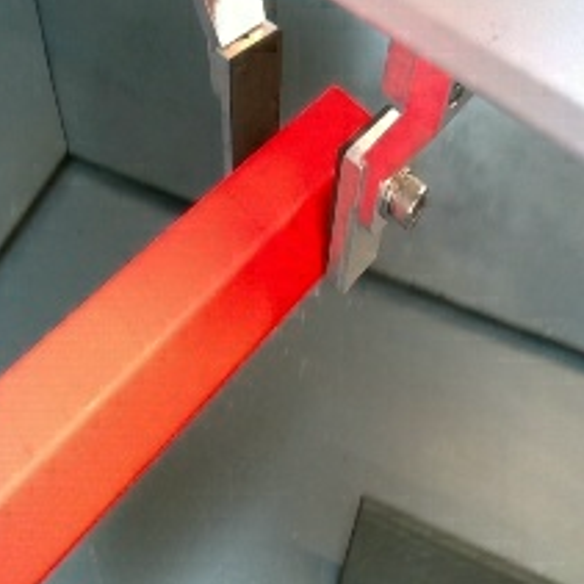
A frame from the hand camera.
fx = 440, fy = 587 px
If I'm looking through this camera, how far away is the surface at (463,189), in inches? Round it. 11 inches
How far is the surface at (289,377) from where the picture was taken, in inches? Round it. 10 inches
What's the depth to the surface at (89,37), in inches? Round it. 12 inches
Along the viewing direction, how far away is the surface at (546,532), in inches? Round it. 9 inches
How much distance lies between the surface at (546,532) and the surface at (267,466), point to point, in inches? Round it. 6 inches
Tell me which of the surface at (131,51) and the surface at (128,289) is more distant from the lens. the surface at (131,51)
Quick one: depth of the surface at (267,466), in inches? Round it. 9 inches
